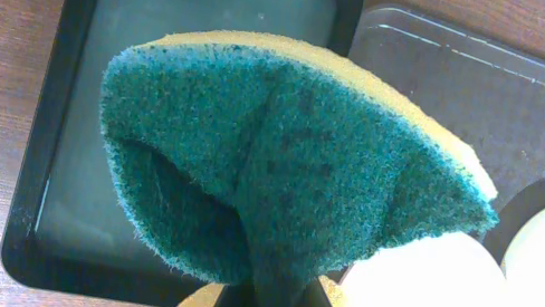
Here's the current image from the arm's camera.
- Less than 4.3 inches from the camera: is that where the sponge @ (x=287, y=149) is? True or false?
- true
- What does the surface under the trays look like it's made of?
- Brown wood, or something wood-look
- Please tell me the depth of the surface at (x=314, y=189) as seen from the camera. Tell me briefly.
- About 2.5 inches from the camera.
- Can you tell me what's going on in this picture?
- A dark gripper is pinching a teal and yellow sponge-like pad above dark trays on a wooden surface, with some white objects at the lower right.
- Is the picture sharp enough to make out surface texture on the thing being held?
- Yes, its fuzzy, rough texture shows clearly.
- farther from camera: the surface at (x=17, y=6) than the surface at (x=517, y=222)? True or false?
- false
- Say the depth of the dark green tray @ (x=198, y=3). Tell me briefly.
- I'd say 10.6 inches.
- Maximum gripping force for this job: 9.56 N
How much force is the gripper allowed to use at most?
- 9.56 N
